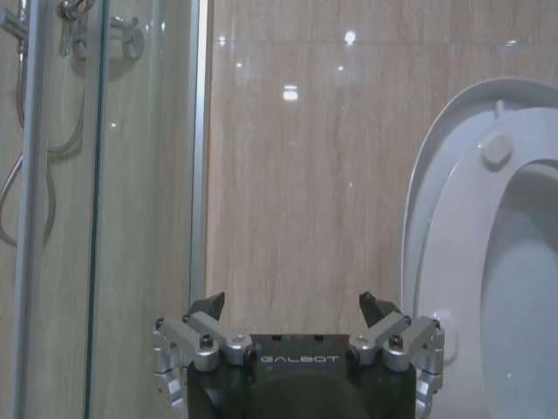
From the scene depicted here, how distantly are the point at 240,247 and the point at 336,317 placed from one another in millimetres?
267

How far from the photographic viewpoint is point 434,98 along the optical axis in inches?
28.00

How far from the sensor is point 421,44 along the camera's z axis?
0.73m

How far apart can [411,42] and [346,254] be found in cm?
45.2

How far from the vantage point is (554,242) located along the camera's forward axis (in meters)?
0.46

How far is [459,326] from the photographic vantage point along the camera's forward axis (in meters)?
0.36

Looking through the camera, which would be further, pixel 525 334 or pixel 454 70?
pixel 454 70

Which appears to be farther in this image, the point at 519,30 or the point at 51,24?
the point at 519,30

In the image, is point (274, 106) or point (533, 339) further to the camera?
point (274, 106)

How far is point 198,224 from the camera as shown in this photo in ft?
2.31

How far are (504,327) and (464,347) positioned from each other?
0.539ft

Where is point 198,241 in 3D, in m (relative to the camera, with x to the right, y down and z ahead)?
(-0.200, 0.053, 0.706)

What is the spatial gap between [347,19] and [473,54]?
1.083 ft

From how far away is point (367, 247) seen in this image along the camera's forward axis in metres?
0.68

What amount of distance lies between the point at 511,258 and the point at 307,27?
24.09 inches

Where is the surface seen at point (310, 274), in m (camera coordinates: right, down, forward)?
(0.077, 0.112, 0.688)

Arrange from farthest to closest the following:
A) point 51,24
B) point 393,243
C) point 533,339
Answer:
point 393,243
point 533,339
point 51,24

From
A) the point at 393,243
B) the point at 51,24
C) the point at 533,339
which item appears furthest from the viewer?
the point at 393,243

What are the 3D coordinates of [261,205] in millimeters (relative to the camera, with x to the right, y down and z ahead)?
(-46, -14, 719)

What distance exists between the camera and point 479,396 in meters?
0.36

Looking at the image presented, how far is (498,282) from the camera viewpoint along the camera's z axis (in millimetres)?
454

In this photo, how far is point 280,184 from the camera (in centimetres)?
72.1

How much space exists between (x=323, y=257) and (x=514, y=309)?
36.5 cm
